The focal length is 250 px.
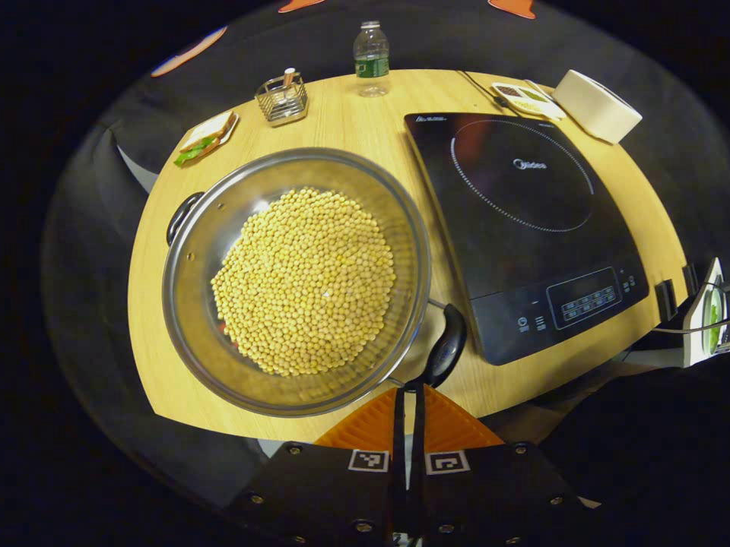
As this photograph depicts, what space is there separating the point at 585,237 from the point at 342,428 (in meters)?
0.26

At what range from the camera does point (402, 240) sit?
0.616 feet

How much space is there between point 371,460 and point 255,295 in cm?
20.1

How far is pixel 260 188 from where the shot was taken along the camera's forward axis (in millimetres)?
223

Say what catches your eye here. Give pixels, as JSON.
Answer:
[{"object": "wire basket", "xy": [282, 99]}, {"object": "water bottle", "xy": [372, 58]}, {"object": "white box", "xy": [596, 105]}, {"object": "sandwich", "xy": [207, 137]}]

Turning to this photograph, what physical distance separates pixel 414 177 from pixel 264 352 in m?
0.26

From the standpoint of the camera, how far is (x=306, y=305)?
215 mm

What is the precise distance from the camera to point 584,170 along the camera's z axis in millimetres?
180

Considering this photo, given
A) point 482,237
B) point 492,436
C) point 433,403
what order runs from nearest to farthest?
1. point 492,436
2. point 433,403
3. point 482,237

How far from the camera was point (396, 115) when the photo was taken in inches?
11.77

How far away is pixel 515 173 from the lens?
19.0cm

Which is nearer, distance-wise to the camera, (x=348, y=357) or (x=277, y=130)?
(x=348, y=357)

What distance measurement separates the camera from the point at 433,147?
211 mm

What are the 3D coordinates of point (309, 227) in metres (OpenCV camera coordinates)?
(-0.055, -0.051, 0.231)

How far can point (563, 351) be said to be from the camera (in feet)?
0.59

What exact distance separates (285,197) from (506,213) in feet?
0.71

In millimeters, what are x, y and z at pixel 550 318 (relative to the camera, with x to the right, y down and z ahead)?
(147, 42, 150)

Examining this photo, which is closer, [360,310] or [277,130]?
[360,310]
